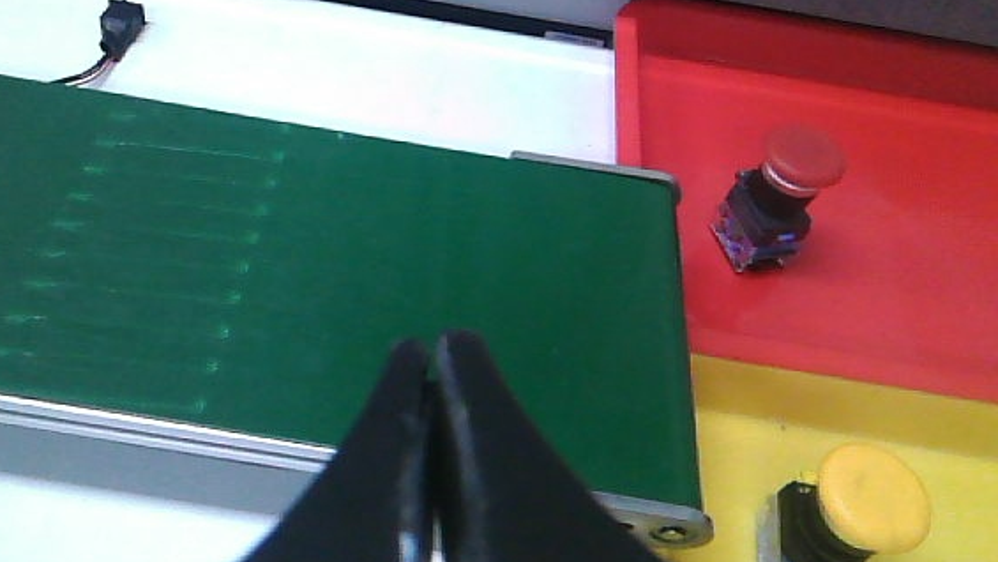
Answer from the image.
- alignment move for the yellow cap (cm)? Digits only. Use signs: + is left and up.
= [-14.6, -13.4]
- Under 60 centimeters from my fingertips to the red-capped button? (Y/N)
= Y
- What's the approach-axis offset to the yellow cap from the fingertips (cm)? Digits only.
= 13.5
